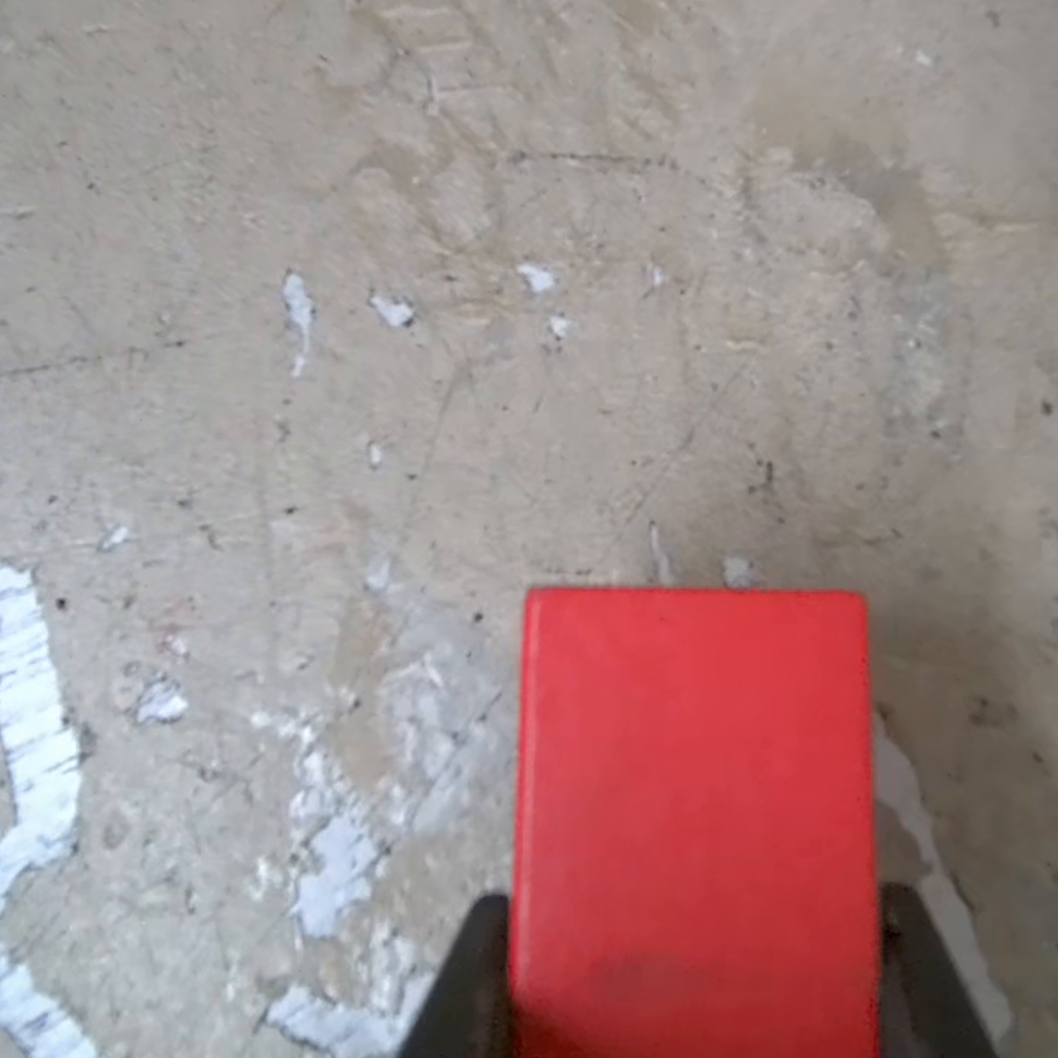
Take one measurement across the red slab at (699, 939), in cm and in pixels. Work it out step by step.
Real span ≈ 3.0 cm
Opposite edges: (511, 939), (878, 939)
Span in the image = 878 − 511 = 367 px
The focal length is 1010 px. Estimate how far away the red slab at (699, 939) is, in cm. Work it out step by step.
Distance from the camera = focal length × real span / span in the image = 1010 × 3.0 / 367 = 8.3 cm
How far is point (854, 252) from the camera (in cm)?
14.1
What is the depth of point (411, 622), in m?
0.13
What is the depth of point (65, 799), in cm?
12.4
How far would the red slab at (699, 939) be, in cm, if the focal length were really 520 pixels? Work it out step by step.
Distance from the camera = focal length × real span / span in the image = 520 × 3.0 / 367 = 4.3 cm
